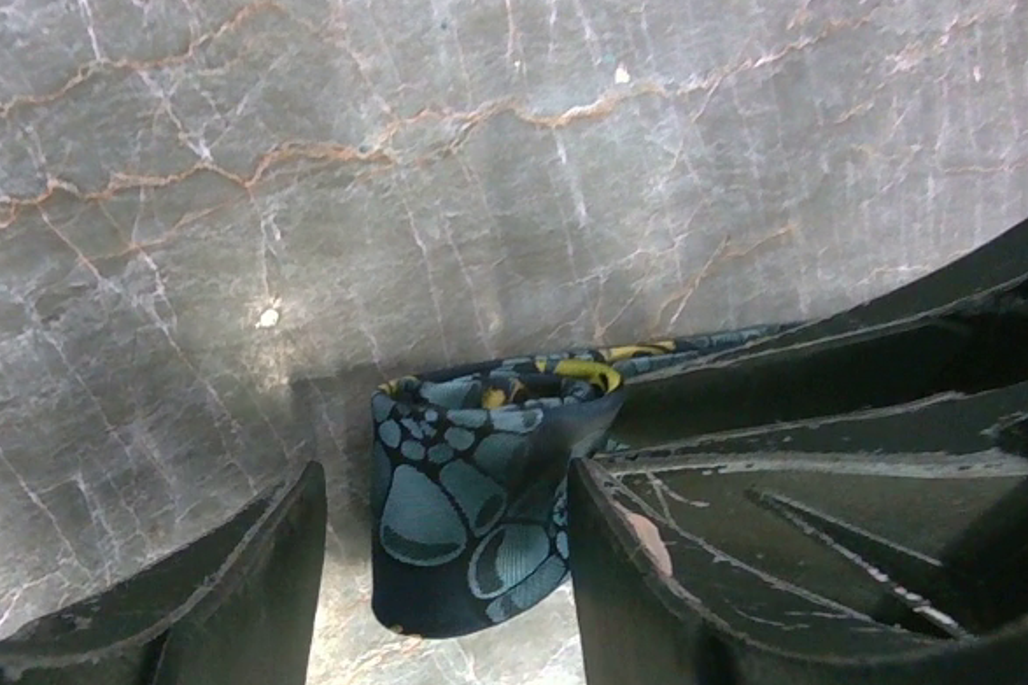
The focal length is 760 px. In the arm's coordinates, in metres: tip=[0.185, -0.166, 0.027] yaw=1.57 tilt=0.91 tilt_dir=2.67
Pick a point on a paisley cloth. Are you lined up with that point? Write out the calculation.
Paisley cloth: at (485, 426)
Going straight down, the gripper lands at: (443, 478)
Error right in the image ≈ 0.001 m
Error up in the image ≈ 0.012 m
Image right, in the arm's axes = (cos(yaw), sin(yaw)) = (cos(1.57), sin(1.57)) = (0.001, 1.000)
Image up, in the arm's axes = (-sin(yaw), cos(yaw)) = (-1.000, 0.001)
Move = error right * image right + error up * image up = 0.001 * (0.001, 1.000) + 0.012 * (-1.000, 0.001) = (-0.012, 0.001) m
Target = tip + move = (0.185, -0.166) + (-0.012, 0.001) = (0.173, -0.165) m
Distance to move = sqrt((-0.012)^2 + 0.001^2) = 0.012 m
Lined up (within 0.02 m)? 0.012 < 0.02, so yes
